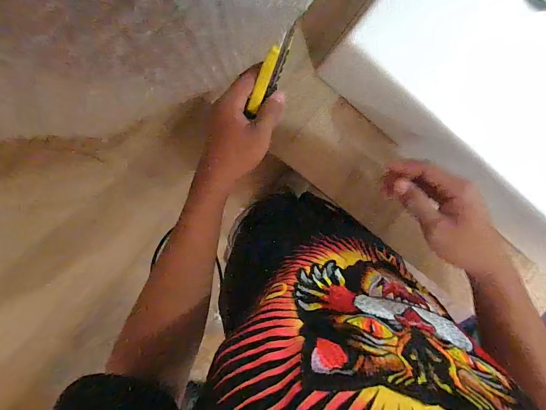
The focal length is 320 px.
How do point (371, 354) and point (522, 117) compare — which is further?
point (522, 117)

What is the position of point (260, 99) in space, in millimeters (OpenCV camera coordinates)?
(-11, -107, 316)

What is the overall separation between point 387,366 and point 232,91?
263 mm

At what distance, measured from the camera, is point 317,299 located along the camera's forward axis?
0.852 feet

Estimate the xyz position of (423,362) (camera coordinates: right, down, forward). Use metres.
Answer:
(0.105, 0.108, 0.223)

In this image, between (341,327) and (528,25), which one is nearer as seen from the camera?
(341,327)

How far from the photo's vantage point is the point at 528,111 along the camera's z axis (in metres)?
0.577

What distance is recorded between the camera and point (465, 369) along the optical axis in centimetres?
21.7

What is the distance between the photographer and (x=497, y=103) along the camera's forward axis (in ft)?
2.062

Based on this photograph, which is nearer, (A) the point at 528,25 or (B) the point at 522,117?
(A) the point at 528,25

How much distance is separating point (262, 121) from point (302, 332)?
0.623 ft

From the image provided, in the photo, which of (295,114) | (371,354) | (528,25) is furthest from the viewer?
(528,25)

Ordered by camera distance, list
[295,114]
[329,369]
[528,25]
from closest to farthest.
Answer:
[329,369], [295,114], [528,25]

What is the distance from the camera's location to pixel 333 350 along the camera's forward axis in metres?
0.209

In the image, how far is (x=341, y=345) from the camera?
0.705 ft

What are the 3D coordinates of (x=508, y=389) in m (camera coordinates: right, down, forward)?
(0.160, 0.124, 0.215)

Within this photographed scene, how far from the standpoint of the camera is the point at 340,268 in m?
0.310

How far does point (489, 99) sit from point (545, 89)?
102mm

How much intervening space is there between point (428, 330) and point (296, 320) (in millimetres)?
105

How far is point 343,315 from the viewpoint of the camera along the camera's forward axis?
0.803ft

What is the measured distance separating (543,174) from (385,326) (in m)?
0.577

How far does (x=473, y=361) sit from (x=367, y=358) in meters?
0.088

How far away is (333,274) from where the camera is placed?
0.984 ft
